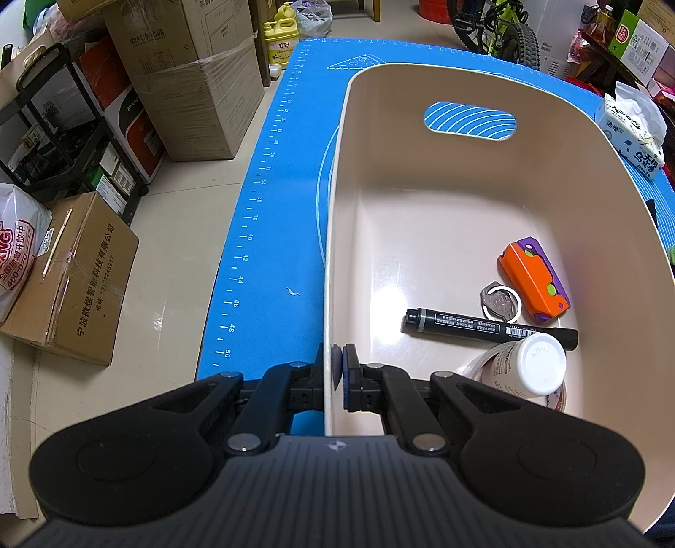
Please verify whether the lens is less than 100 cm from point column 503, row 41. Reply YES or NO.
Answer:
YES
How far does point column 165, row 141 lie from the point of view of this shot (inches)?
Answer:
33.1 in
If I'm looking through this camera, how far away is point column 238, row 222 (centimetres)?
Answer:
26.7 cm
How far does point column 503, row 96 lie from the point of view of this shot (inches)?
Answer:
7.4 in
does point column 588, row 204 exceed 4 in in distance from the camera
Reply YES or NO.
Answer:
YES
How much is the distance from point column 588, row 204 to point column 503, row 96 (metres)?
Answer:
0.109 m
